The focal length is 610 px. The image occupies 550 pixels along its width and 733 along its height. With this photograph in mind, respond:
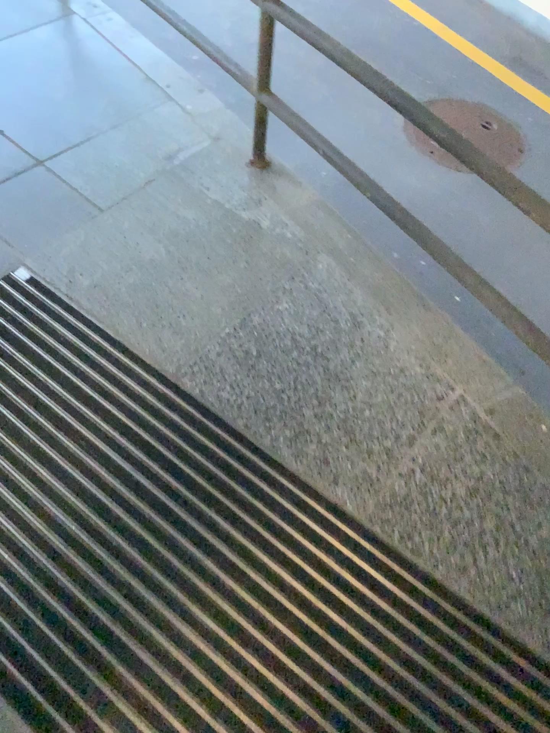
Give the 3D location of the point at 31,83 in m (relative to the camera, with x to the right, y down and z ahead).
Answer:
(-0.83, -0.95, 2.10)

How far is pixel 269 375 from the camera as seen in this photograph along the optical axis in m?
1.45

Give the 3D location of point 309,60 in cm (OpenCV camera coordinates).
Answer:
(23, -194, 396)

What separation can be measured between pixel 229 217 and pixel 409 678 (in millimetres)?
1255

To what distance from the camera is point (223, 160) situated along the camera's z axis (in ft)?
6.35

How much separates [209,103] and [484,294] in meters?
1.26

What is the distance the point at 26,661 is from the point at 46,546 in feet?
0.66

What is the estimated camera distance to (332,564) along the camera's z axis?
1.19 metres

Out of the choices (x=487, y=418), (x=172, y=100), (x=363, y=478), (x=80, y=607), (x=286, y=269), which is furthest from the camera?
(x=172, y=100)

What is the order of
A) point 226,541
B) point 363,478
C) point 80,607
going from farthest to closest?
point 363,478, point 226,541, point 80,607

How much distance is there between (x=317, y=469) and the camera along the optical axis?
1316 mm

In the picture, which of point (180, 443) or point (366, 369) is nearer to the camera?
point (180, 443)

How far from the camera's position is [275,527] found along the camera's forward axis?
1230 mm

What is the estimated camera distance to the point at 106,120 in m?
2.01

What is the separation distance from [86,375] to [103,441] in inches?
7.1

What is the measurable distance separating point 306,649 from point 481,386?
75 cm

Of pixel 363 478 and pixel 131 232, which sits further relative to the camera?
pixel 131 232

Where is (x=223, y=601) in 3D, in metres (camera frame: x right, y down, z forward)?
(-0.09, 0.45, 1.13)

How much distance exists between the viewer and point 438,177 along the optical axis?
354 cm

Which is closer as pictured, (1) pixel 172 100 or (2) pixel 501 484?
(2) pixel 501 484

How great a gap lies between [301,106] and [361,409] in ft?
9.78

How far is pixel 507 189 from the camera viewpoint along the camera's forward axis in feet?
3.71

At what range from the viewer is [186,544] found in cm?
120
